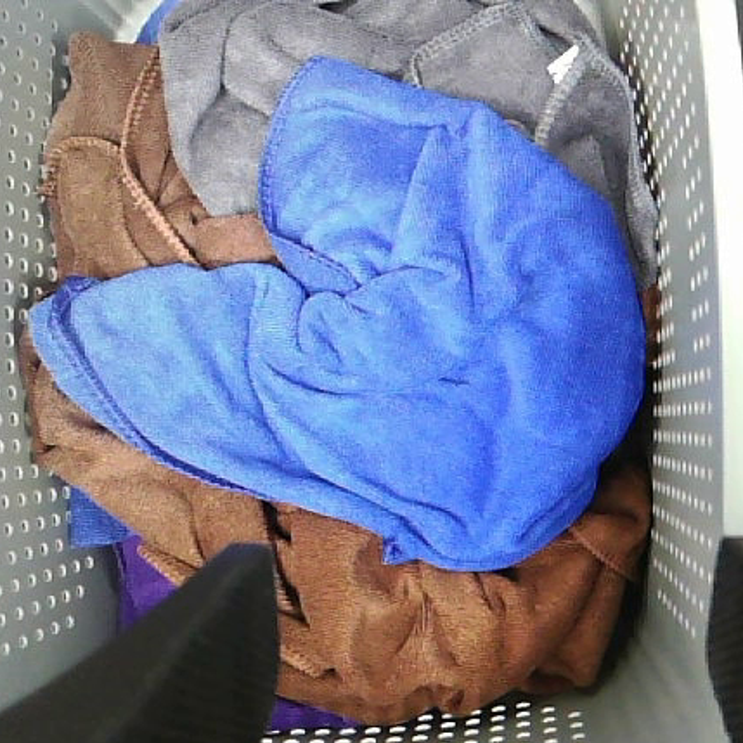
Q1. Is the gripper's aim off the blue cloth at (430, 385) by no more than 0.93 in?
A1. no

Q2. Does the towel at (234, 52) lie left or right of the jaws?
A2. left

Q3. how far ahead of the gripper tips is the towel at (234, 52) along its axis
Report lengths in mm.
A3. 253 mm

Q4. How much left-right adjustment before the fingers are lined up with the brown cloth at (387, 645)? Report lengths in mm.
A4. 37 mm left

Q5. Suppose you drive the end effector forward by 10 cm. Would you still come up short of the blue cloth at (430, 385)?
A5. yes

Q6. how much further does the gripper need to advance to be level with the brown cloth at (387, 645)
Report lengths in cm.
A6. 16.8 cm

